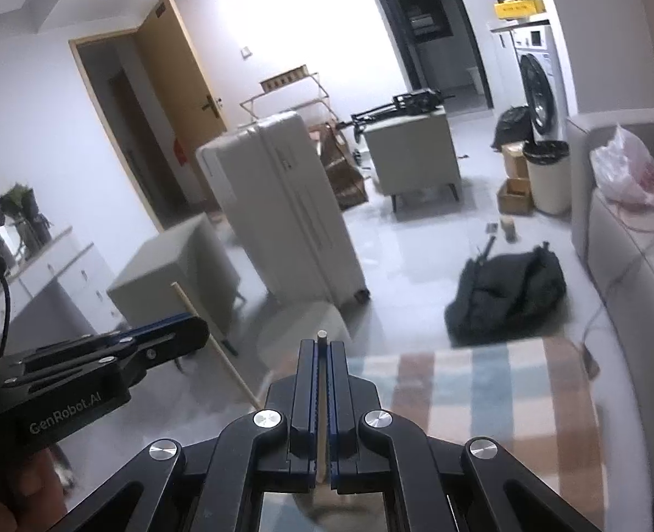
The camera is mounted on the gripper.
Of the point at (208, 416) and the point at (44, 137), which one is farther from the camera?

point at (44, 137)

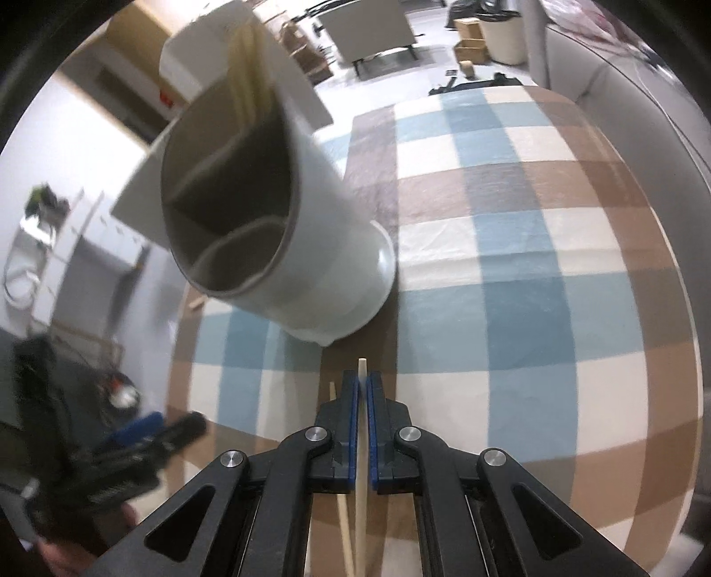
Of the point at (207, 116) and the point at (145, 271), which one is farther from the camera?

point at (145, 271)

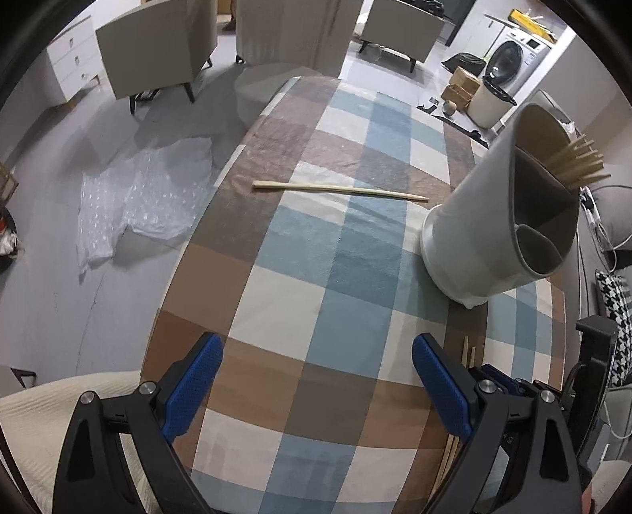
Of the point at (262, 127) and the point at (293, 254), which one is farther from the camera?

point at (262, 127)

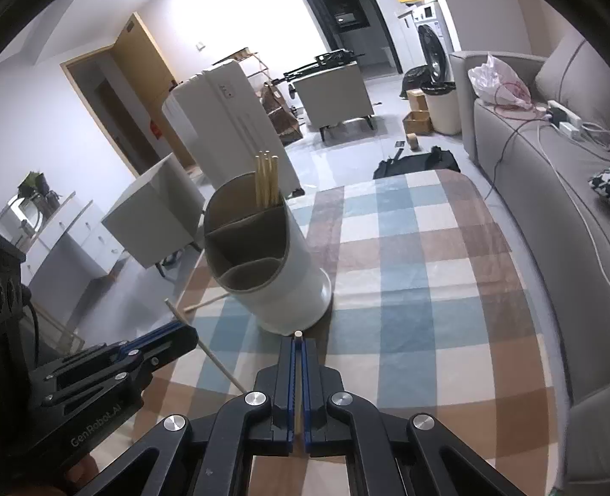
Of the point at (374, 206) and the point at (174, 83), which one is farther from the camera?

point at (174, 83)

